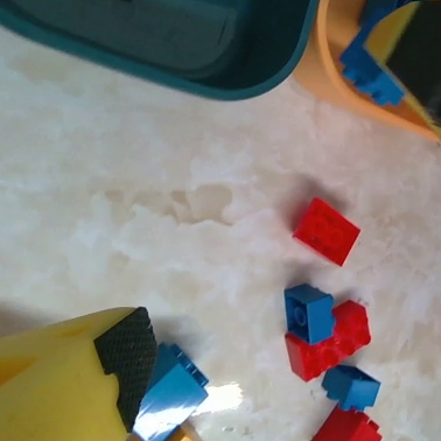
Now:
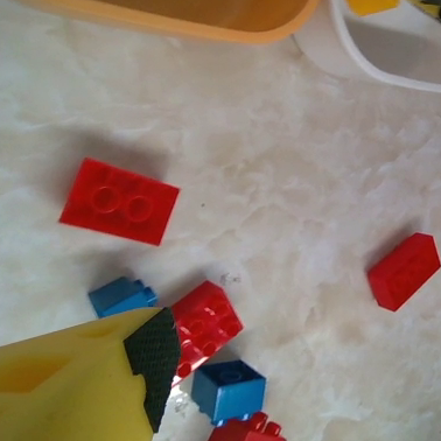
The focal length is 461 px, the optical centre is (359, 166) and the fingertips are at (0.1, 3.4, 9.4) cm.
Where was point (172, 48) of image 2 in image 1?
[365, 130]
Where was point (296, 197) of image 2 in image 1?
[414, 251]
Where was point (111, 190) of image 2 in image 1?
[324, 221]
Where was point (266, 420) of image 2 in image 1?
[368, 419]
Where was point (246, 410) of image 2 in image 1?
[365, 403]
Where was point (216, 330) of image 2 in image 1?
[354, 338]
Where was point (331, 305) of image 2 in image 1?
[419, 341]
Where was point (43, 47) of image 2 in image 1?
[301, 120]
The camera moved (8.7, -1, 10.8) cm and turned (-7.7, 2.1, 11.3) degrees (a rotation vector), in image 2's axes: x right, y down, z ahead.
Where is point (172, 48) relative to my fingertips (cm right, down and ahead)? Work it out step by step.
In image 1: (365, 130)
Lens distortion: small
Corrected for the turn = (365, 130) rotated by (7.7, -2.1, -11.3) degrees = (335, 68)
Disparity in x = 335 - 172 = 163 px
Pixels from centre = 335 - 359 = -24 px
Depth = (focal length · move right - pixels from centre · move ahead) / disparity = (461 · 8.7 - (-24) · 10.8) / 163 = (4010.7 - (-259.2)) / 163 = 4269.9 / 163 = 26.2 cm
Right of the camera ≈ -10.8 cm
Down from the camera ≈ -6.7 cm
From the fingertips = (right, down, depth) - fingertips = (-10.8, -6.7, 26.2) - (0.1, 3.4, 9.4) = (-10.9, -10.1, 16.8) cm
Would the fingertips close on that exact spot? no
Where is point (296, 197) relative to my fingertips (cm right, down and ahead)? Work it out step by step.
In image 1: (414, 251)
Lens distortion: small
Corrected for the turn = (414, 251) rotated by (7.7, -2.1, -11.3) degrees = (406, 178)
Disparity in x = 406 - 296 = 110 px
Pixels from centre = 406 - 359 = 47 px
Depth = (focal length · move right - pixels from centre · move ahead) / disparity = (461 · 8.7 - 47 · 10.8) / 110 = (4010.7 - 507.6) / 110 = 3503.1 / 110 = 31.8 cm
Right of the camera = (x - centre x) · depth / focal length = (296 - 359) · 31.8 / 461 = -4.3 cm
Down from the camera = (y - centre y) · depth / focal length = (197 - 166) · 31.8 / 461 = 2.1 cm
From the fingertips = (right, down, depth) - fingertips = (-4.3, 2.1, 31.8) - (0.1, 3.4, 9.4) = (-4.4, -1.3, 22.4) cm
Would the fingertips close on that exact spot? no
